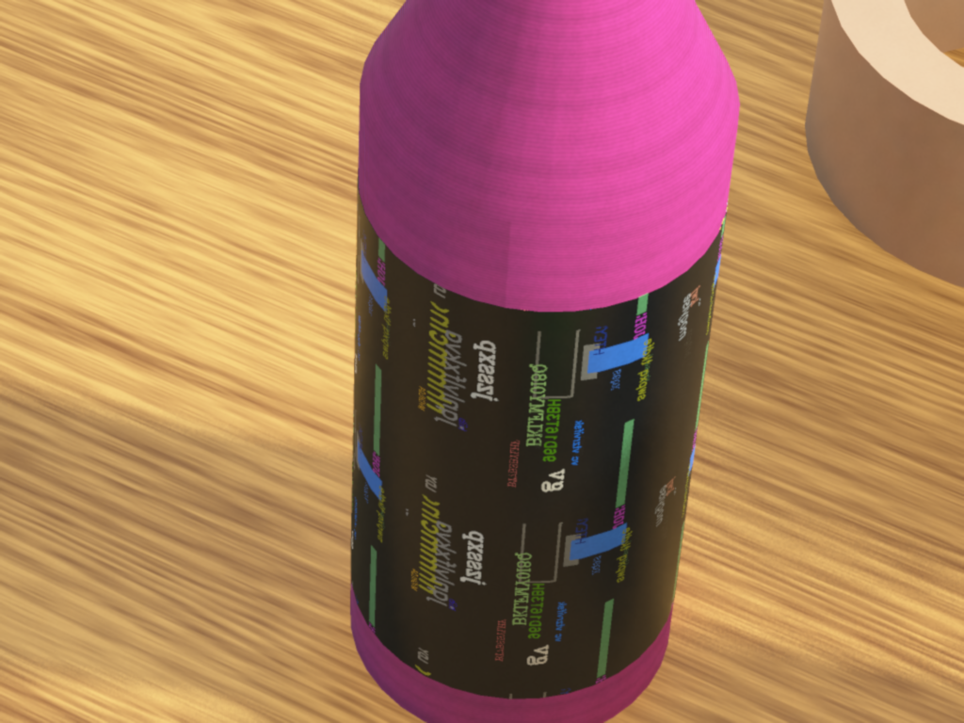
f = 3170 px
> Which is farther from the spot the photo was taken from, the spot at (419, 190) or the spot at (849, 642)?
The spot at (849, 642)
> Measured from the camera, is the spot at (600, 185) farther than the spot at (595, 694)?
No
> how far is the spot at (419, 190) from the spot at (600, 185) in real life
3.2 cm
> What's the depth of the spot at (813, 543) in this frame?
69.0 cm
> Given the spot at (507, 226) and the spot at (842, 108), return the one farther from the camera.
The spot at (842, 108)
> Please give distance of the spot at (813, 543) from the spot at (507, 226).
17.2 cm
